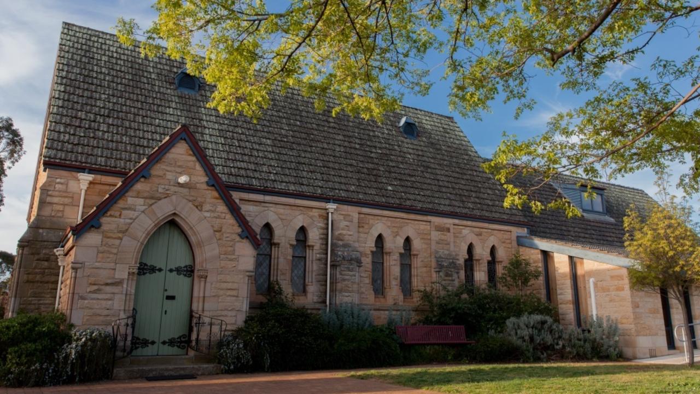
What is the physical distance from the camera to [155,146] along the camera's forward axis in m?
15.3

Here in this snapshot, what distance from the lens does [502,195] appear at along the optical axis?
2169cm

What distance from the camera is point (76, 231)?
36.9 ft

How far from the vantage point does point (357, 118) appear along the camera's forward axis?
21672mm

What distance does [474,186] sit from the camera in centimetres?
2136

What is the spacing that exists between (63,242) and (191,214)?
10.0 feet

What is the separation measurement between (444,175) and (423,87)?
8921 mm

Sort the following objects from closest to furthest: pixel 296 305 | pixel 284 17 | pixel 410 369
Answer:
pixel 284 17
pixel 410 369
pixel 296 305

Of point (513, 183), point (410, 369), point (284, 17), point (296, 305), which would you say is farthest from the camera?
point (513, 183)

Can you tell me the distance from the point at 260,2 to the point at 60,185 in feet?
23.9

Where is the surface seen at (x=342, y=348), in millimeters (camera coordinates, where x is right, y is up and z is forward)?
(-179, -3673, 13000)

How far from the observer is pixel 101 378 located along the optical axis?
10.3m

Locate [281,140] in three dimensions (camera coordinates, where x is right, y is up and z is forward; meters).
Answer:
(-2.31, 1.88, 18.05)

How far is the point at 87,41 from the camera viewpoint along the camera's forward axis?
57.0 feet

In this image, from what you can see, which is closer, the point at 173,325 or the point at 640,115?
the point at 640,115

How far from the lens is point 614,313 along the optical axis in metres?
17.3

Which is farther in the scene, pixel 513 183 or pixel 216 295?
pixel 513 183

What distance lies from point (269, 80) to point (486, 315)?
10.5 m

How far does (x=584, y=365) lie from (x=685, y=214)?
18.3 ft

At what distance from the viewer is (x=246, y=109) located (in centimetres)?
1110

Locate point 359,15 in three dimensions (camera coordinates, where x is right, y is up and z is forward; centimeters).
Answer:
(18, 344, 1018)

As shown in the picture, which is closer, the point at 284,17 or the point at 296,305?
the point at 284,17

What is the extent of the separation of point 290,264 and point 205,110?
5.84 metres
